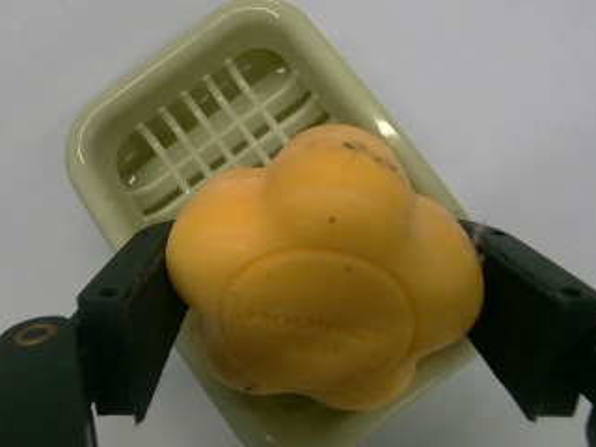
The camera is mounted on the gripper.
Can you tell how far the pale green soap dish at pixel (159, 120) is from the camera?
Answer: 127 millimetres, roughly.
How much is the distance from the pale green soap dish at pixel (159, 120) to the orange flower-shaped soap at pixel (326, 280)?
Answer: Somewhere around 89 millimetres.
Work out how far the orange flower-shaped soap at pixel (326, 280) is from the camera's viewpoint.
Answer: I'd estimate 67 millimetres.
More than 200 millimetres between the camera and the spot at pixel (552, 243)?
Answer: nope
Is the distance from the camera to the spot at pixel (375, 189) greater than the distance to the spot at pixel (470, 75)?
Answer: nope
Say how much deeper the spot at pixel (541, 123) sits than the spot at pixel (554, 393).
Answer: Roughly 72 millimetres farther from the camera.
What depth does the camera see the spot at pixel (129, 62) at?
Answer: Close to 150 millimetres.
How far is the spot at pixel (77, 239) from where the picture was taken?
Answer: Roughly 145 millimetres.
